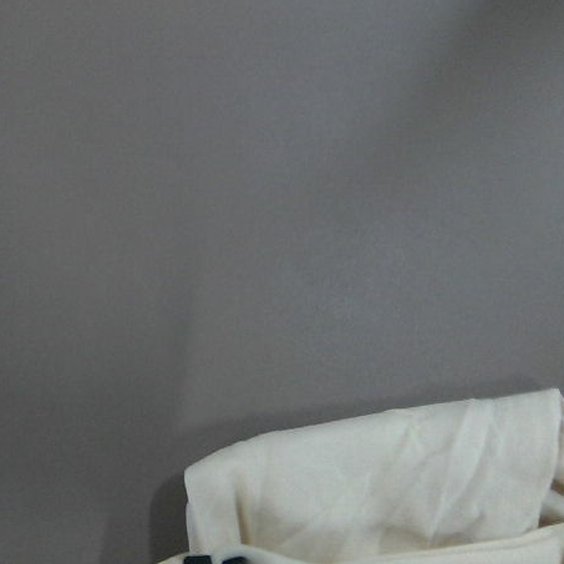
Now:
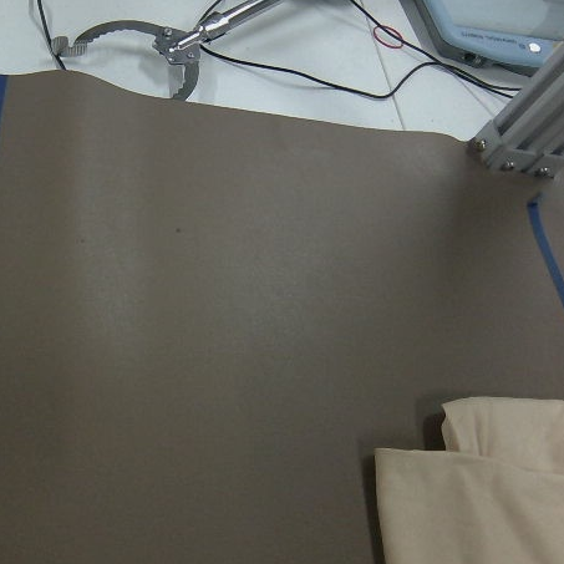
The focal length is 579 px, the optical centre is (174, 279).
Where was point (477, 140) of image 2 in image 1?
out of view
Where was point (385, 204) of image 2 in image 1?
out of view
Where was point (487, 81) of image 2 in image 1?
out of view
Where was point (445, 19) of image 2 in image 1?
out of view
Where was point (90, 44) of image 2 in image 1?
out of view
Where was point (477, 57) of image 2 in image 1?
out of view
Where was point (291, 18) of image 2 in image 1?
out of view
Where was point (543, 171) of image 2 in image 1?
out of view
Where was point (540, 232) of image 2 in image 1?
out of view
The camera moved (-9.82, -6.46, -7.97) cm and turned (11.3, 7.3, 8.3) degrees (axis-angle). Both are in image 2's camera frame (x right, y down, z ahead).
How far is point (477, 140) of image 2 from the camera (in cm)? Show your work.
Match in image 1: out of view, so can't triangulate
Estimated depth ≈ 45.5 cm
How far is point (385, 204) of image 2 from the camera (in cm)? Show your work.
Match in image 1: out of view, so can't triangulate
Estimated depth ≈ 41.1 cm
